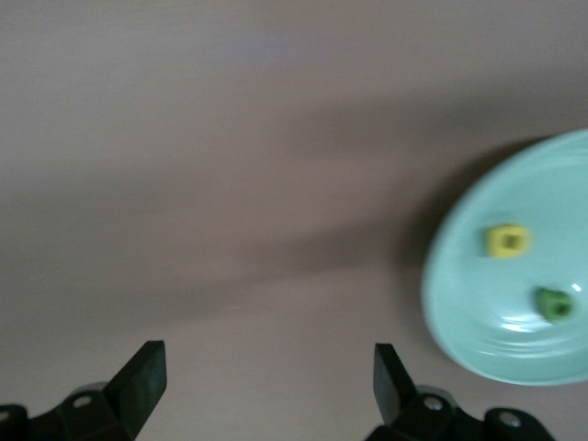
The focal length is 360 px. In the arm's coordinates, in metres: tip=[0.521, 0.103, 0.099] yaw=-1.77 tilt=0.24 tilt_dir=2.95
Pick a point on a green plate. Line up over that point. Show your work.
Green plate: pixel (489, 317)
Where the gripper would land: (279, 254)
Gap right in the image ≈ 0.161 m
Gap up in the image ≈ -0.052 m
Image right, in the arm's axes = (cos(yaw), sin(yaw)) = (cos(-1.77), sin(-1.77)) = (-0.198, -0.980)
Image up, in the arm's axes = (-sin(yaw), cos(yaw)) = (0.980, -0.198)
Move = gap right × image right + gap up × image up = 0.161 × (-0.198, -0.980) + (-0.052) × (0.980, -0.198) = (-0.083, -0.147) m
Goal = tip + move = (0.521, 0.103) + (-0.083, -0.147) = (0.438, -0.044) m
Distance to move = √((-0.083)² + (-0.147)²) = 0.169 m
Lined up before the move (within 0.02 m)? 0.169 ≥ 0.02, so no
